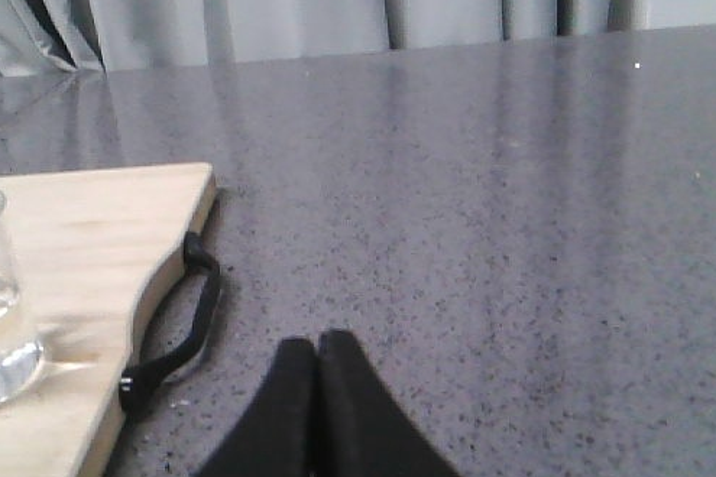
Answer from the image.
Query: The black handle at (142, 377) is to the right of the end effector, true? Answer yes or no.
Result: no
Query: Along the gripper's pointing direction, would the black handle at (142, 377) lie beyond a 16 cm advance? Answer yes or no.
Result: no
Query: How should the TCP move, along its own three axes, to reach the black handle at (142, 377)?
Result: 6.1 cm to the left, 7.3 cm down and 10.7 cm forward
